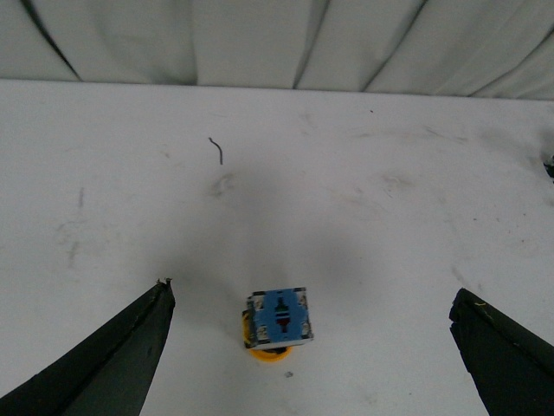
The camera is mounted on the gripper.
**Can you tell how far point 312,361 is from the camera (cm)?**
About 25.6 cm.

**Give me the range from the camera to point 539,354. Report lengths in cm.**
About 7.3 cm.

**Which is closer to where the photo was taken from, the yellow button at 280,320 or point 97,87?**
The yellow button at 280,320.

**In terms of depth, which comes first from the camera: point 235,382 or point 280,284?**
Point 235,382.

